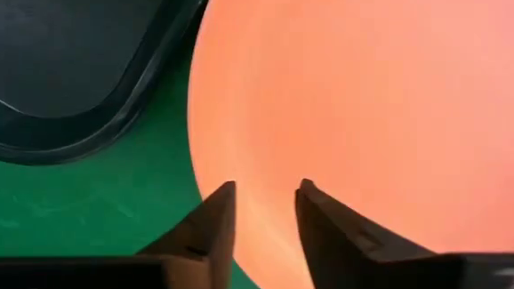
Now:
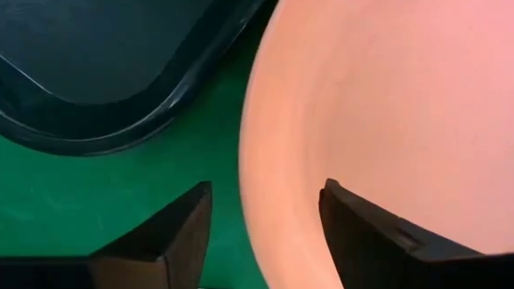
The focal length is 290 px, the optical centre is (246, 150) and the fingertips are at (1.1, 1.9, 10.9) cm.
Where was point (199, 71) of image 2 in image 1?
[154, 71]
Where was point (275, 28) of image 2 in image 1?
[206, 28]
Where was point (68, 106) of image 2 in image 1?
[39, 121]
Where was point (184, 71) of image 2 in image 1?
[140, 73]
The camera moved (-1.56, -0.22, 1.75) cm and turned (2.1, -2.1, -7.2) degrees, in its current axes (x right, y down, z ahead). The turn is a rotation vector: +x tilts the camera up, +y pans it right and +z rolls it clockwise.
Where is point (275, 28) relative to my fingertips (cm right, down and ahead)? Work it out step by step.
In image 1: (206, 28)
Lens distortion: small
With the camera's turn undone = (206, 28) rotated by (-2.1, 2.1, 7.2) degrees = (232, 37)
Shift in x = 232 - 275 = -43 px
Pixels from centre = 232 - 246 = -14 px
Depth = (focal length × move right - pixels from centre × move ahead) / shift = (290 × (-1.56) - (-14) × 1.75) / (-43) = (-452.4 - (-24.5)) / (-43) = -427.9 / (-43) = 10.0 cm
Right of the camera = (x - centre x) × depth / focal length = (275 - 246) × 10.0 / 290 = 1.0 cm
Down from the camera = (y - centre y) × depth / focal length = (28 - 150) × 10.0 / 290 = -4.2 cm
From the fingertips = (right, down, depth) - fingertips = (1.0, -4.2, 10.0) - (1.1, 1.9, 10.9) = (-0.1, -6.1, -0.9) cm
If I closed now, would that point be between the fingertips? no
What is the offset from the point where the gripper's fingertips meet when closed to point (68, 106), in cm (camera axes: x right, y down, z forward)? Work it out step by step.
In image 1: (39, 121)
Lens distortion: small
With the camera's turn undone = (39, 121) rotated by (-2.1, 2.1, 7.2) degrees = (60, 108)
Shift in x = 60 - 68 = -8 px, too small to triangulate
Estimated depth ≈ 14.7 cm
Right of the camera = (x - centre x) × depth / focal length = (68 - 246) × 14.7 / 290 = -9.0 cm
Down from the camera = (y - centre y) × depth / focal length = (106 - 150) × 14.7 / 290 = -2.2 cm
From the fingertips = (right, down, depth) - fingertips = (-9.0, -2.2, 14.7) - (1.1, 1.9, 10.9) = (-10.1, -4.1, 3.8) cm
If I closed now, would that point be between the fingertips? no
